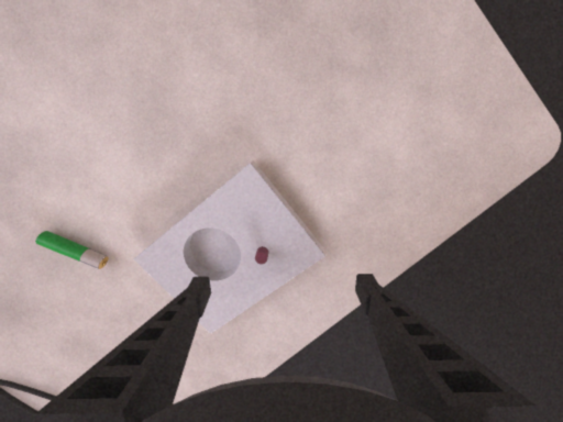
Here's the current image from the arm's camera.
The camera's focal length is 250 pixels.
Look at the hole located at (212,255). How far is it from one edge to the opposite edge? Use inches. 1.5 inches.
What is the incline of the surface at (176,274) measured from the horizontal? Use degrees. 0°.
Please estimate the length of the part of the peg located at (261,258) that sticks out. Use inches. 0.4 inches.
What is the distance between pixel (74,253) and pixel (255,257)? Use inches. 5.0 inches.
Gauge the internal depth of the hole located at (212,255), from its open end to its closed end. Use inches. 0.5 inches.
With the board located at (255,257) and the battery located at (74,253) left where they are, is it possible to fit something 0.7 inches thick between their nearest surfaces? Yes.
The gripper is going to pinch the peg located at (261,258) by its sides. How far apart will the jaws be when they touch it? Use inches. 0.3 inches.
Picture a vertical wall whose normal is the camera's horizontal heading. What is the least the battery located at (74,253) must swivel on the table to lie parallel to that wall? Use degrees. 26°.
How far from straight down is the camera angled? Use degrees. 16°.
